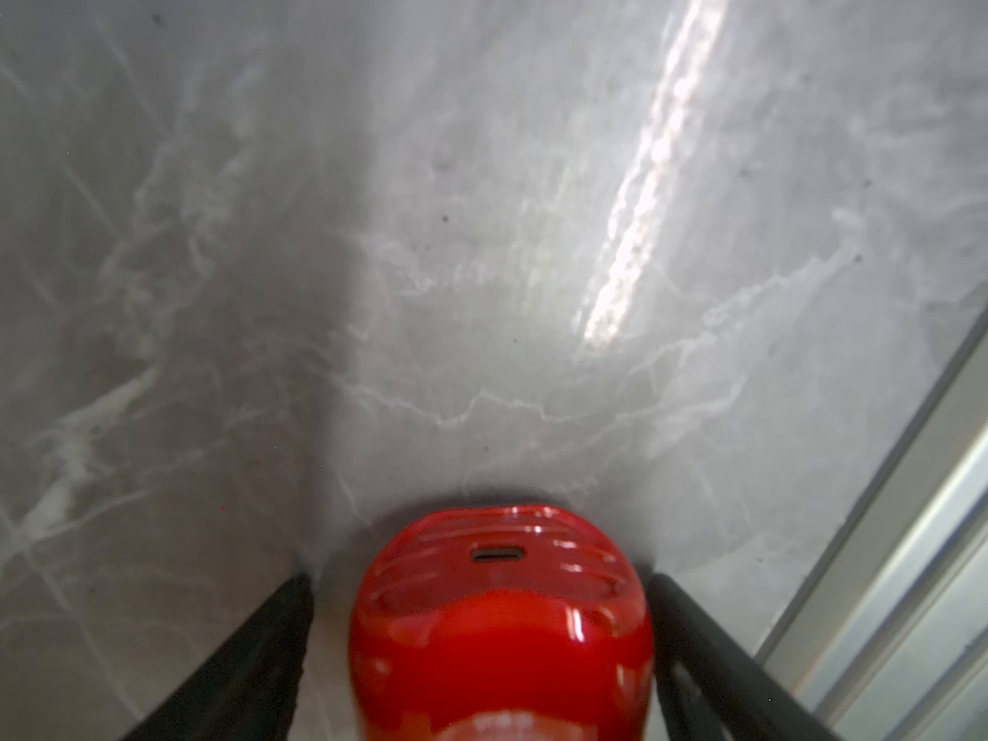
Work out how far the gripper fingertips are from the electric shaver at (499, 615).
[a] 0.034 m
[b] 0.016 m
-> a
